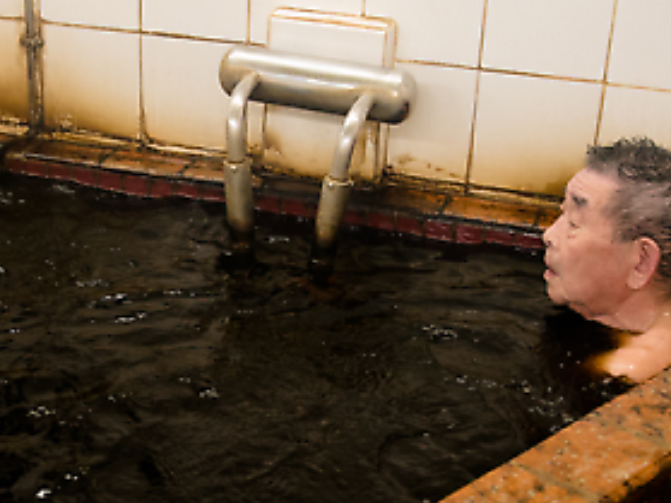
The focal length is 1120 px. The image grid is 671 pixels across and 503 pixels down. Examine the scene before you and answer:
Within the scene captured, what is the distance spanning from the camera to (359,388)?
3.19 metres

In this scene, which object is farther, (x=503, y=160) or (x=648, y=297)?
(x=503, y=160)

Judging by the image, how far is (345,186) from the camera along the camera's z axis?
397cm

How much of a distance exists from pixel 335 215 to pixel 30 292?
3.60 feet

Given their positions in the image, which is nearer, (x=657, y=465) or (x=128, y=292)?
(x=657, y=465)

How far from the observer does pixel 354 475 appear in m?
2.76

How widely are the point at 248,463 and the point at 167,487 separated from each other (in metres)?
0.23

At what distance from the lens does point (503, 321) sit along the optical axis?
367 centimetres

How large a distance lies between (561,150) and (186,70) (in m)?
1.53

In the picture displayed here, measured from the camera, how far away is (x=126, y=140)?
4.86 m

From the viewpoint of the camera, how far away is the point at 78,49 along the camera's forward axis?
15.7ft

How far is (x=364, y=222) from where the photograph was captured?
14.3ft

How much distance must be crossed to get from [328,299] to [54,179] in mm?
1528

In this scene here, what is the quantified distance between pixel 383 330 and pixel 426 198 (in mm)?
1023

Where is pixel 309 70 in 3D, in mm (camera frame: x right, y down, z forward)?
(-105, -660, 4218)

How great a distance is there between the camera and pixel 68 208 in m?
4.38

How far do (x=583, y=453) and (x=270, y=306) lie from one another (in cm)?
146

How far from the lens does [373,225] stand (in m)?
4.36

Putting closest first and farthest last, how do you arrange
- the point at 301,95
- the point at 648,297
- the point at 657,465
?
the point at 657,465
the point at 648,297
the point at 301,95

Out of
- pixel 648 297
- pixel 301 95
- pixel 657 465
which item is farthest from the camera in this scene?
pixel 301 95

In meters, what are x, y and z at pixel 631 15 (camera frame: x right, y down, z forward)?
(1.02, -0.82, 4.19)

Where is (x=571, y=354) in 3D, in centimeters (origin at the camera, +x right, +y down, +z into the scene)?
(70, 31, 345)

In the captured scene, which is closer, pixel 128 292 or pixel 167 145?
pixel 128 292
